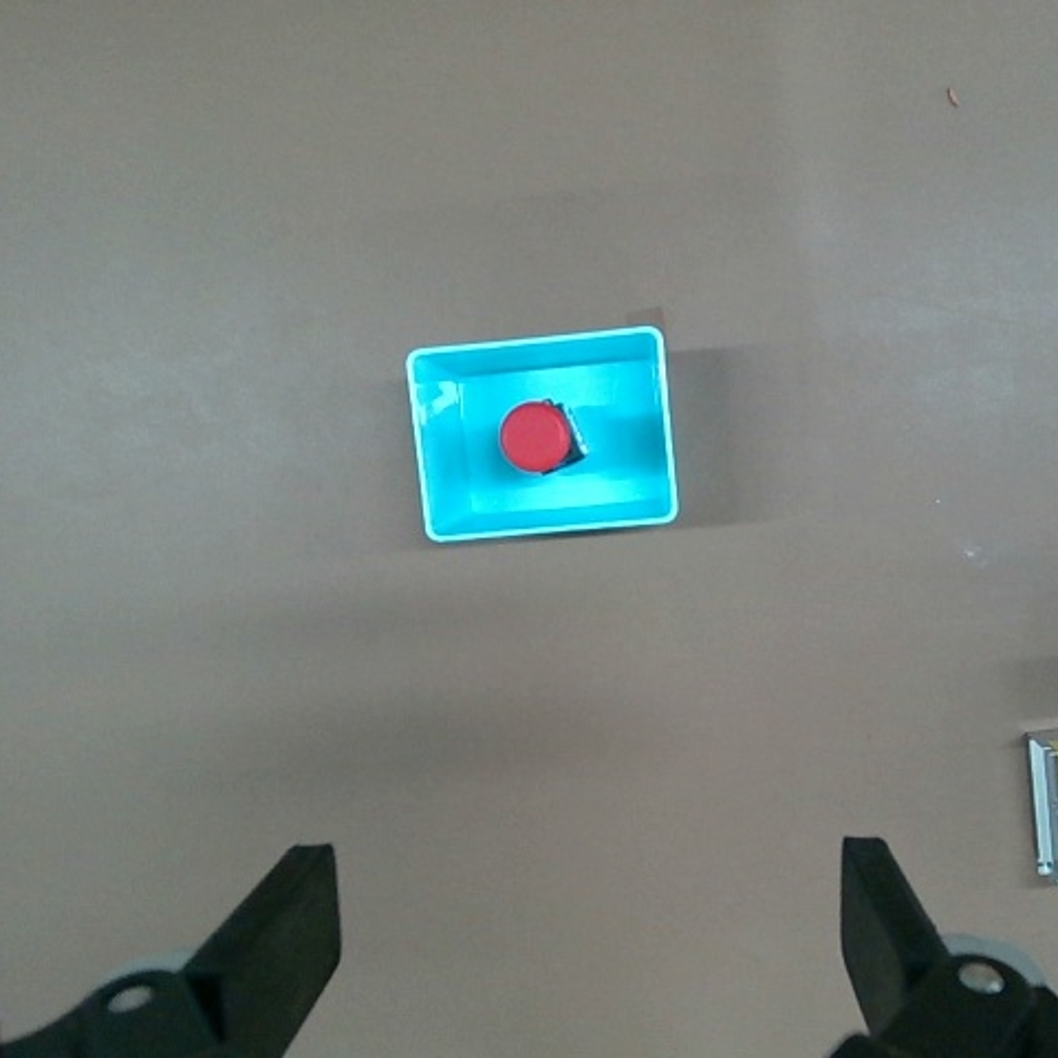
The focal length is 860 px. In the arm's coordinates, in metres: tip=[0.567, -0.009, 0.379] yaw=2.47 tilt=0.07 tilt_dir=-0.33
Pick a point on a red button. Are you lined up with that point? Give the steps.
Red button: pixel (536, 435)
Where the gripper would land: (674, 566)
Offset right in the picture ≈ -0.067 m
Offset up in the picture ≈ 0.085 m
Picture right, in the arm's axes = (cos(yaw), sin(yaw)) = (cos(2.47), sin(2.47)) = (-0.783, 0.622)
Picture up, in the arm's axes = (-sin(yaw), cos(yaw)) = (-0.622, -0.783)
Move = offset right · picture right + offset up · picture up = -0.067 · (-0.783, 0.622) + 0.085 · (-0.622, -0.783) = (0.000, -0.108) m
New position = tip + move = (0.567, -0.009) + (0.000, -0.108) = (0.567, -0.117) m
Length of the move = √(0.000² + (-0.108)²) = 0.108 m
Lined up (within 0.02 m)? 0.108 ≥ 0.02, so no
